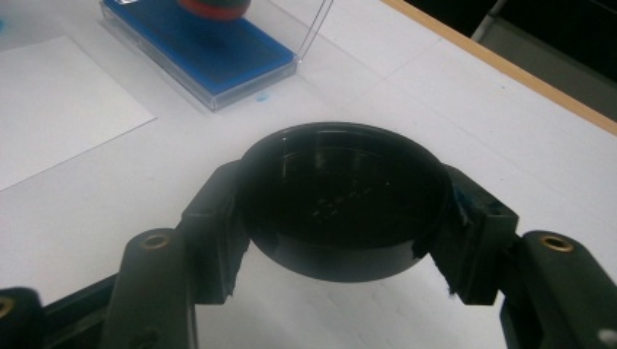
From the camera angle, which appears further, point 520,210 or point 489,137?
point 489,137

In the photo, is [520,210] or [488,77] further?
[488,77]

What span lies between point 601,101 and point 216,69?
1655 millimetres

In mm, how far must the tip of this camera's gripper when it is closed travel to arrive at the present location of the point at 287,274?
68

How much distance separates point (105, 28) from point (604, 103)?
171.4 centimetres

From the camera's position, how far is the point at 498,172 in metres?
0.25

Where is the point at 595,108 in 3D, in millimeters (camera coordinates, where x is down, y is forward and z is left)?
(-273, 1300, -1190)

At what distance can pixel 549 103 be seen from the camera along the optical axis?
0.34 m

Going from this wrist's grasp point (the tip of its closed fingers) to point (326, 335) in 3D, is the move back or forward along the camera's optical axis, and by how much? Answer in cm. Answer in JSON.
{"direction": "forward", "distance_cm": 3.4}

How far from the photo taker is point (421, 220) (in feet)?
0.31

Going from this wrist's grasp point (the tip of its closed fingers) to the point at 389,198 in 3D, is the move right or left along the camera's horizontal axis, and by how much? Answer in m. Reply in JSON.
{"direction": "right", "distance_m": 0.019}

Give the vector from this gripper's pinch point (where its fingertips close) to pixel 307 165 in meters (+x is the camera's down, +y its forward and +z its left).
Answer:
(-0.010, 0.015, 0.009)

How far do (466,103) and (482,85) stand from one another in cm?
5.3

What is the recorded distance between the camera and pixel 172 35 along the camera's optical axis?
236mm

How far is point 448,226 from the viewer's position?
86 mm

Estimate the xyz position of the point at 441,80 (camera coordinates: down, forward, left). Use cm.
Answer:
(-9.4, 31.8, -13.5)

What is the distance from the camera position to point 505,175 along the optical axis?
9.83 inches

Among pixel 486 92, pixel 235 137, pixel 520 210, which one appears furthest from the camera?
pixel 486 92

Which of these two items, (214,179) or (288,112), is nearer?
(214,179)

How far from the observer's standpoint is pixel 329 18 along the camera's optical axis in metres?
0.35

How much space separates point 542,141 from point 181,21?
0.33m

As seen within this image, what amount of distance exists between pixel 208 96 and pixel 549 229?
0.26 metres

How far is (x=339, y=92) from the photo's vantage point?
0.27 metres

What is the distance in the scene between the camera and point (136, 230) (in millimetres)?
156

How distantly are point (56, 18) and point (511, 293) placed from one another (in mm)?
327

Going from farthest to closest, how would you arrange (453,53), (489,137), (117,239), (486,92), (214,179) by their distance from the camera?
(453,53) → (486,92) → (489,137) → (117,239) → (214,179)

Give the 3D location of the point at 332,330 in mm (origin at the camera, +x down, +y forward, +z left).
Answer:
(74, 148, -12)
